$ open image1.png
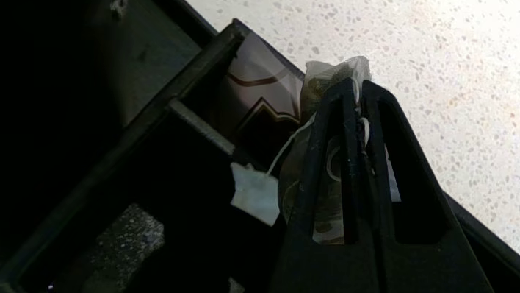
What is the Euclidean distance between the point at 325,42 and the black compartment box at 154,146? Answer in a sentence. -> It's about 0.159 meters.
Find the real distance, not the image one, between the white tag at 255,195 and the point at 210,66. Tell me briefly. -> Straight line: 0.051 meters.
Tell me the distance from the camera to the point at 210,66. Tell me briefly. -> 0.182 meters or so.
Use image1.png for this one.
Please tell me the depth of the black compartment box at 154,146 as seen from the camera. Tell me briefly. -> 0.190 meters or so.
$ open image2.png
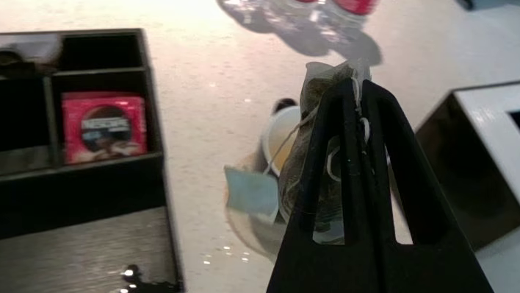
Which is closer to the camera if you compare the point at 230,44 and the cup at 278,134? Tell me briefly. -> Looks like the cup at 278,134.
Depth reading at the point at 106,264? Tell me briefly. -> Approximately 0.426 meters.
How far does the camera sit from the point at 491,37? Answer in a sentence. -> It's about 0.727 meters away.
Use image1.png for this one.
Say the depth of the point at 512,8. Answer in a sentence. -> The point at 512,8 sits about 0.361 meters away.
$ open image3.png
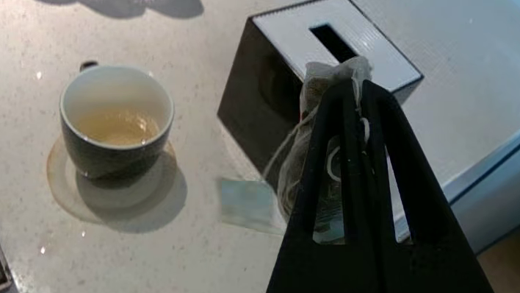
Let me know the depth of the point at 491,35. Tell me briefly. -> About 0.817 meters.
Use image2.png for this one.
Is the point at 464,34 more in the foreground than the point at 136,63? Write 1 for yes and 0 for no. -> 0
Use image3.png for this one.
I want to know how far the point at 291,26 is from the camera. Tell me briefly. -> 0.448 meters.
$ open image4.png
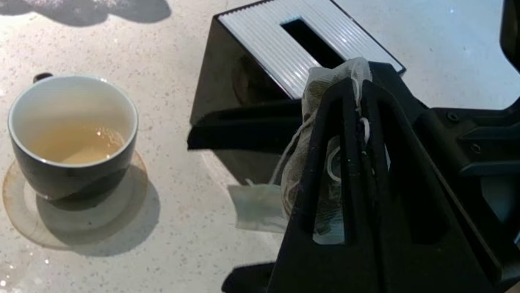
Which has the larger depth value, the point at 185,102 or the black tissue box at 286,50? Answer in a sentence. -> The point at 185,102 is further away.
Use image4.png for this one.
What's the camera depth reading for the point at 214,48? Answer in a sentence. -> I'd estimate 0.430 meters.
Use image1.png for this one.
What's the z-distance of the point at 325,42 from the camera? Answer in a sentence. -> It's about 0.307 meters away.
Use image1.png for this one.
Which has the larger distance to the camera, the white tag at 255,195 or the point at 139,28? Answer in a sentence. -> The point at 139,28, it's more distant.
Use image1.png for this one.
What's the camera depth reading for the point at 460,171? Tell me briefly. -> Roughly 0.302 meters from the viewpoint.
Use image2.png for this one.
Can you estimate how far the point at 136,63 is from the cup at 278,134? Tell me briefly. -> Estimated: 0.150 meters.
